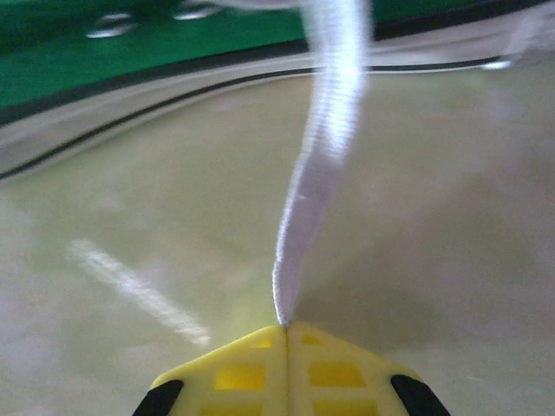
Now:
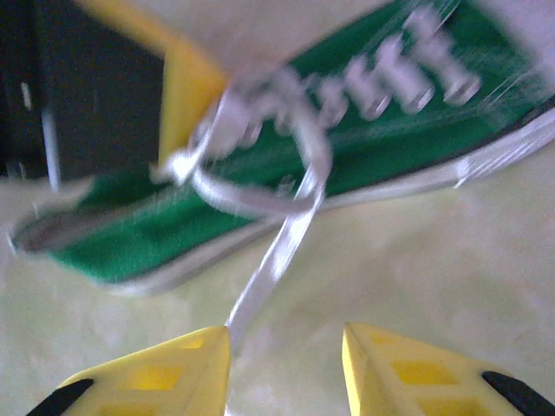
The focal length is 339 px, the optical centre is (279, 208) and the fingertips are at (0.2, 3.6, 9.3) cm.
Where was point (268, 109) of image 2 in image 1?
out of view
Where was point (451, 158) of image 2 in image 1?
[516, 10]
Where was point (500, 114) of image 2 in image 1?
out of view
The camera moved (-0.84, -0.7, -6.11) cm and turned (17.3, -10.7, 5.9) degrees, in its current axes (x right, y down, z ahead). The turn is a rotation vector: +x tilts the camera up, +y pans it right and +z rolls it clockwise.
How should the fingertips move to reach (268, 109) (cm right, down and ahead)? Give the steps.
Same point in image 1: out of view, so can't triangulate
Estimated depth ≈ 11.7 cm
Right of the camera = (x - centre x) · depth / focal length = (268 - 279) · 11.7 / 339 = -0.4 cm
Down from the camera = (y - centre y) · depth / focal length = (109 - 208) · 11.7 / 339 = -3.4 cm
Offset = (right, down, depth) - fingertips = (-0.4, -3.4, 11.7) - (0.2, 3.6, 9.3) = (-0.6, -7.0, 2.4) cm
Between the fingers? no
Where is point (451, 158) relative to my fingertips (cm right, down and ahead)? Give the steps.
Same point in image 1: (516, 10)
Lens distortion: small
Corrected for the turn = (516, 10) rotated by (-17.3, 10.7, -5.9) degrees = (564, 86)
Parallax in x = 564 - 451 = 113 px
Pixels from centre = 564 - 279 = 285 px
Depth = (focal length · move right - pixels from centre · move ahead) / parallax = (339 · (-0.84) - 285 · (-6.11)) / 113 = (-284.76 - (-1741.35)) / 113 = 1456.59 / 113 = 12.9 cm
Right of the camera = (x - centre x) · depth / focal length = (451 - 279) · 12.9 / 339 = 6.5 cm
Down from the camera = (y - centre y) · depth / focal length = (158 - 208) · 12.9 / 339 = -1.9 cm
Offset = (right, down, depth) - fingertips = (6.5, -1.9, 12.9) - (0.2, 3.6, 9.3) = (6.3, -5.5, 3.6) cm
Between the fingers? no
